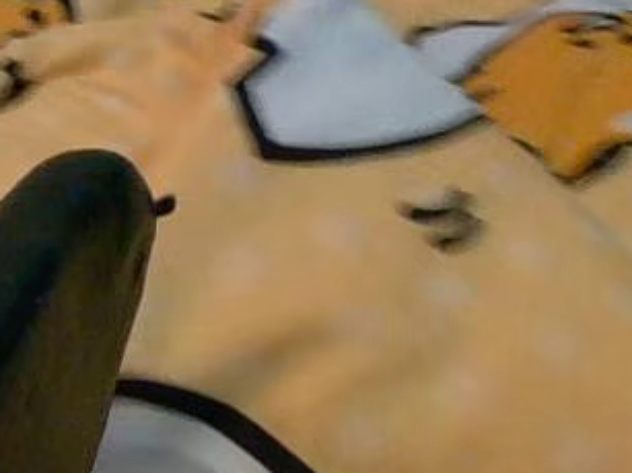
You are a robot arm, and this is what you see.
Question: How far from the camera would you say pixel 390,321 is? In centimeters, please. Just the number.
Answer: 21.2

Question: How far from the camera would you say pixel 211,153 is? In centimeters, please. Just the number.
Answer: 22.6

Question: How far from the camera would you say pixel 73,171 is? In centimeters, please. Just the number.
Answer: 9.0

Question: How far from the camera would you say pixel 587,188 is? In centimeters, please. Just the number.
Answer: 31.1

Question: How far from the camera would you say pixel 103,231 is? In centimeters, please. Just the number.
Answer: 8.6

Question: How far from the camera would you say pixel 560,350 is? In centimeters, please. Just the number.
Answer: 21.7

